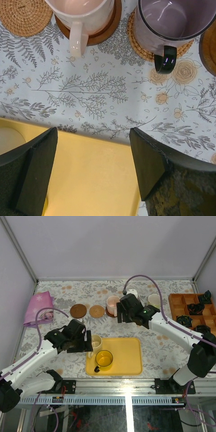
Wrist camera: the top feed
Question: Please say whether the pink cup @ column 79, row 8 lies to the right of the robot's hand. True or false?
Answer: False

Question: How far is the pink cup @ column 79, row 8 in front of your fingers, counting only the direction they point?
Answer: 21.9cm

